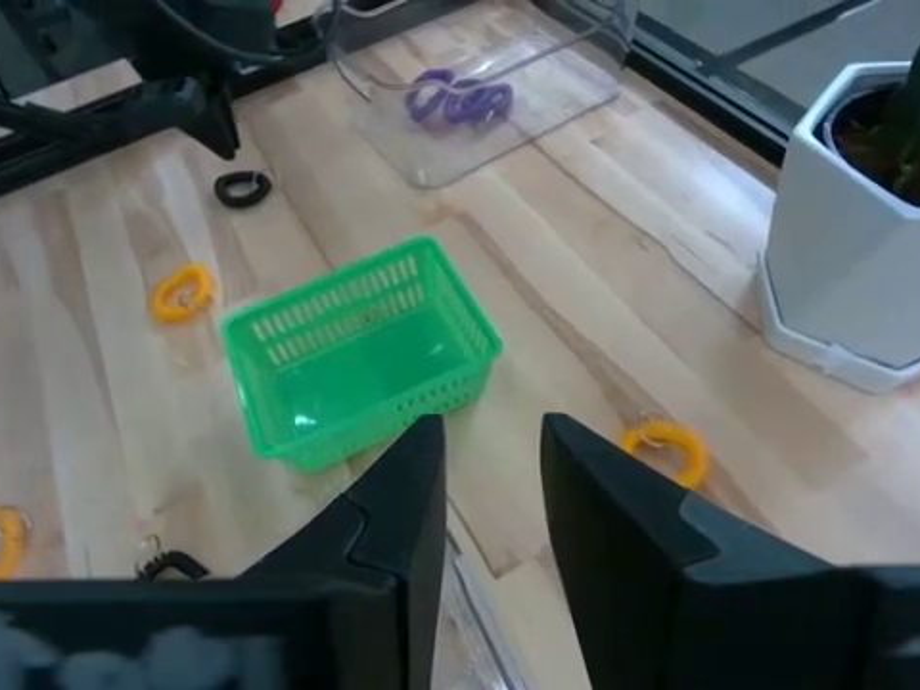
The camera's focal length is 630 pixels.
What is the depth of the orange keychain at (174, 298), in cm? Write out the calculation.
Actual span ≈ 5.3 cm
Edges: (152, 312), (212, 277)
Span in pixels = sqrt((212 - 152)^2 + (312 - 277)^2) = 69 px
Distance from the camera = focal length * actual span / span in pixels = 630 * 5.3 / 69 = 48.4 cm
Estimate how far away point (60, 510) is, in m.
0.400
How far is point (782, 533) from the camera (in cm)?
33.5
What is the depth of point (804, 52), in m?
2.047
